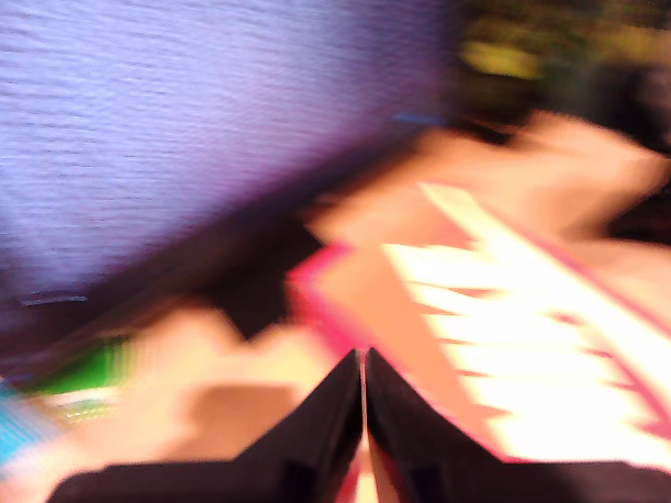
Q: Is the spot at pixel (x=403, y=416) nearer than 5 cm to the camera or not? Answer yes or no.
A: No
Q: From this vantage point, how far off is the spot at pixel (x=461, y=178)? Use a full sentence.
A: Relative to the camera, the spot at pixel (x=461, y=178) sits at a depth of 71 cm.
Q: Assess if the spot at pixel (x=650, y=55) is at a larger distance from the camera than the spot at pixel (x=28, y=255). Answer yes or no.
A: Yes
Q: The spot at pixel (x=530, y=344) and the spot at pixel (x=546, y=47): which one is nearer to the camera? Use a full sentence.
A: Looking at the spot at pixel (x=530, y=344) and the spot at pixel (x=546, y=47), the camera sits closer to the spot at pixel (x=530, y=344).
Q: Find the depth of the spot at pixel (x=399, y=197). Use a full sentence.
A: The depth at the spot at pixel (x=399, y=197) is 69 cm.
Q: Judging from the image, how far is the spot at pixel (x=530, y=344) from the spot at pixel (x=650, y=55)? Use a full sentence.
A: The distance of the spot at pixel (x=530, y=344) from the spot at pixel (x=650, y=55) is about 52 cm.
